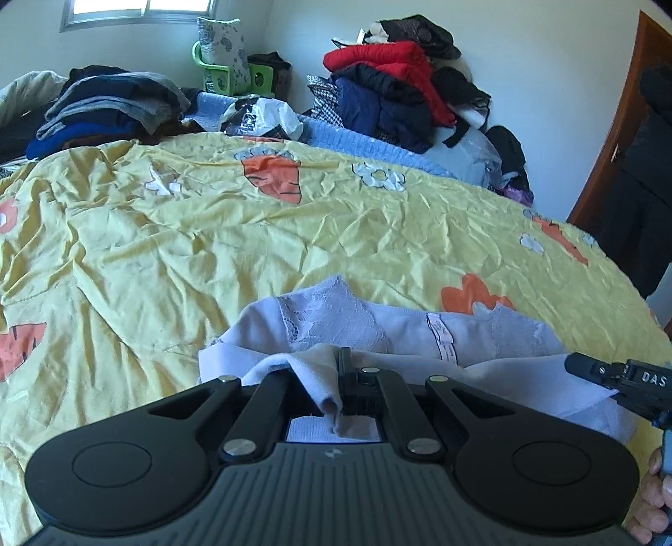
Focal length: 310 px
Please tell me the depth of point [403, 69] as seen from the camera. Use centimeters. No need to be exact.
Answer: 111 centimeters.
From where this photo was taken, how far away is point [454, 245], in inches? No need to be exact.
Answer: 15 inches.
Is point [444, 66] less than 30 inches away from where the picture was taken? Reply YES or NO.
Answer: NO.
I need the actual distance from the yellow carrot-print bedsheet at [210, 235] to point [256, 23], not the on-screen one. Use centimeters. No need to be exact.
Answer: 256 centimeters.
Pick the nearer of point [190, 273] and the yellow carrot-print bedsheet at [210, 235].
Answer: Point [190, 273].
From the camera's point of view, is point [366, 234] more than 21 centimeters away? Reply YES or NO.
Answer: YES.
